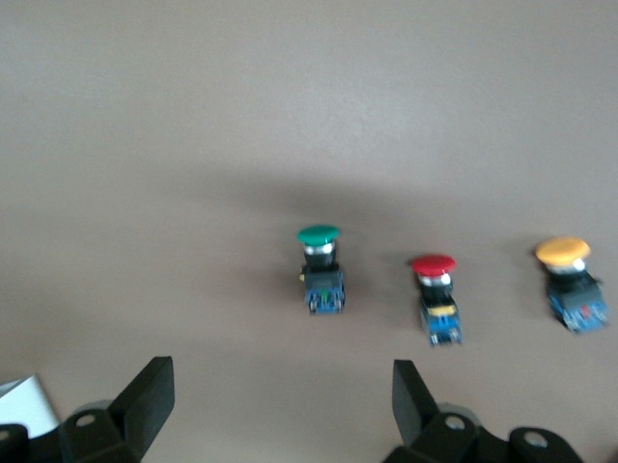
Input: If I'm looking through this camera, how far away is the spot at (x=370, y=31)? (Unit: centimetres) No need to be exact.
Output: 32 centimeters from the camera.
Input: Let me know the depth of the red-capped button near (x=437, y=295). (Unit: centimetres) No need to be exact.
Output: Looks like 34 centimeters.
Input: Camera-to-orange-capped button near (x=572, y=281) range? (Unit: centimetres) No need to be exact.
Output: Approximately 33 centimeters.
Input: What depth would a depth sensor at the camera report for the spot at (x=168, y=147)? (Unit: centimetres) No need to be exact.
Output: Looks like 35 centimeters.
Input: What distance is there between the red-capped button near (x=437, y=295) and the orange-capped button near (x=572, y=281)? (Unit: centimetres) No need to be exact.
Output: Roughly 12 centimeters in a straight line.
